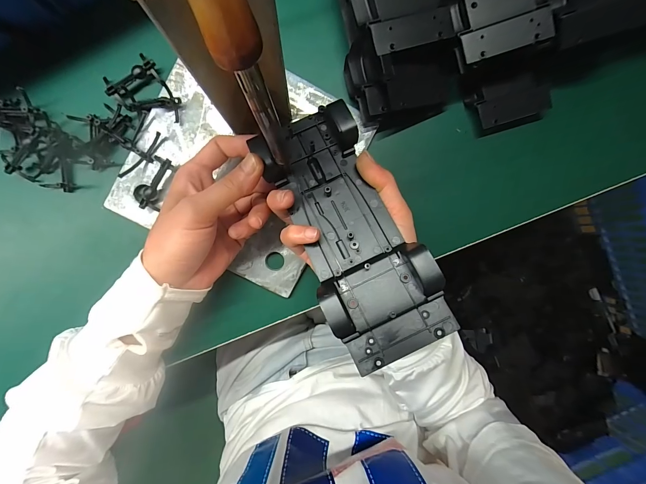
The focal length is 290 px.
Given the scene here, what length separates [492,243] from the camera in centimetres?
85.9

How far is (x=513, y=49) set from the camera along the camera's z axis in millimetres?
242

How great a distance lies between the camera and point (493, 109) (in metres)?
0.282

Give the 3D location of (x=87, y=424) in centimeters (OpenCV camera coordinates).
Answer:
(-17.8, 13.7, 21.7)

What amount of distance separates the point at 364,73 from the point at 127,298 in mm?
274

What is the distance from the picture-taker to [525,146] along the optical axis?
30.8cm

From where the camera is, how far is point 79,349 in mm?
222

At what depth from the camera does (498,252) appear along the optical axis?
2.825 ft

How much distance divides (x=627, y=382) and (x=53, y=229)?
1.443m

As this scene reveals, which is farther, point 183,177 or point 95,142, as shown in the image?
point 95,142

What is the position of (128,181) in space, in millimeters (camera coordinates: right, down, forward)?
(-184, -57, 274)

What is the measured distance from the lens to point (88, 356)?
0.219 m

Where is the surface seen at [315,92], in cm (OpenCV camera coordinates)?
(-0.8, -14.5, 28.0)

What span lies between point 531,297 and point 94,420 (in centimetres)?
103.5

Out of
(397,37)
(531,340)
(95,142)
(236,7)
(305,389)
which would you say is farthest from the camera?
(531,340)

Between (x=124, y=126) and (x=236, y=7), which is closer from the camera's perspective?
(x=236, y=7)

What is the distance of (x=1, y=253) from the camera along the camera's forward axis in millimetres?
279

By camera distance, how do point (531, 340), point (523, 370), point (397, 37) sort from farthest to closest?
point (531, 340), point (523, 370), point (397, 37)

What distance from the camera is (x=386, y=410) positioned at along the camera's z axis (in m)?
0.340

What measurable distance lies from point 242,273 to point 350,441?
0.215 m

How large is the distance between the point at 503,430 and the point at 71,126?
484mm

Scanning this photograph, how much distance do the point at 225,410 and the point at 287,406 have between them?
0.472 feet
